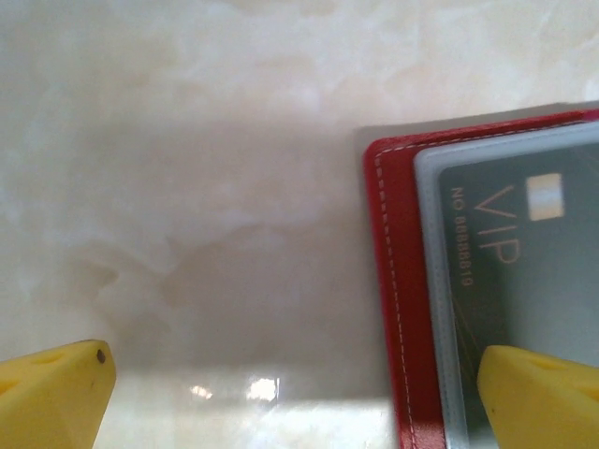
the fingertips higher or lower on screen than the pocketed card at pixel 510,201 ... Lower
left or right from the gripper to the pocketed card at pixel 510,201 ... Right
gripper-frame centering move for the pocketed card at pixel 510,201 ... Right 5.3 centimeters, up 3.8 centimeters
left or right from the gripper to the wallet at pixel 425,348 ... Right
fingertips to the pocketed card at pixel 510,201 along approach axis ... 1.5 centimeters
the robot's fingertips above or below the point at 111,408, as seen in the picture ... Above
